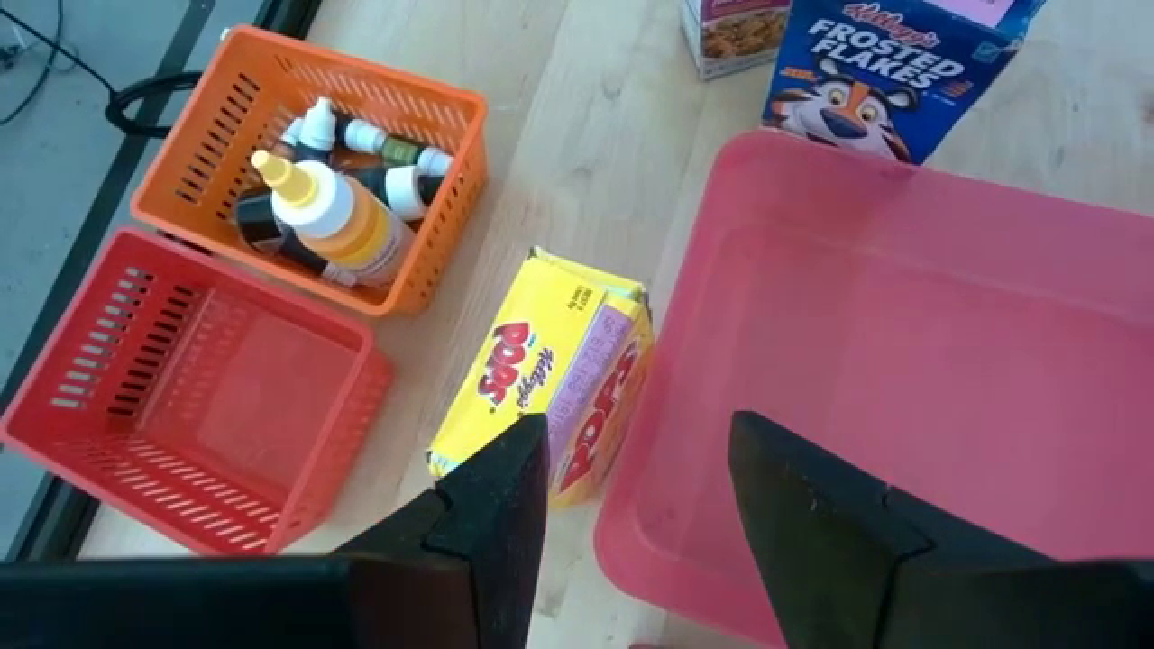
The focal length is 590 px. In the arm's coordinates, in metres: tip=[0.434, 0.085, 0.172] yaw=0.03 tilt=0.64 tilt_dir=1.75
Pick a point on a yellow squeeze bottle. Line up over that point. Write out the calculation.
Yellow squeeze bottle: at (318, 202)
Where the gripper would land: (648, 474)
Offset right in the picture ~ -0.119 m
Offset up in the picture ~ 0.097 m
Picture right, in the arm's axes = (cos(yaw), sin(yaw)) = (cos(0.03), sin(0.03)) = (1.000, 0.030)
Picture up, in the arm's axes = (-sin(yaw), cos(yaw)) = (-0.030, 1.000)
Move = offset right * picture right + offset up * picture up = -0.119 * (1.000, 0.030) + 0.097 * (-0.030, 1.000) = (-0.122, 0.093) m
Target = tip + move = (0.434, 0.085) + (-0.122, 0.093) = (0.312, 0.178) m
Length of the move = sqrt((-0.122)**2 + 0.093**2) = 0.153 m
Lined up before moving (within 0.02 m)? 0.153 >= 0.02, so no
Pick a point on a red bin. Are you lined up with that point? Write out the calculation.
Red bin: at (188, 386)
Where the gripper would land: (648, 474)
Offset right in the picture ~ -0.247 m
Offset up in the picture ~ 0.048 m
Picture right, in the arm's axes = (cos(yaw), sin(yaw)) = (cos(0.03), sin(0.03)) = (1.000, 0.030)
Picture up, in the arm's axes = (-sin(yaw), cos(yaw)) = (-0.030, 1.000)
Move = offset right * picture right + offset up * picture up = -0.247 * (1.000, 0.030) + 0.048 * (-0.030, 1.000) = (-0.248, 0.041) m
Target = tip + move = (0.434, 0.085) + (-0.248, 0.041) = (0.186, 0.126) m
Length of the move = sqrt((-0.248)**2 + 0.041**2) = 0.251 m
Lined up (within 0.02 m)? 0.251 >= 0.02, so no
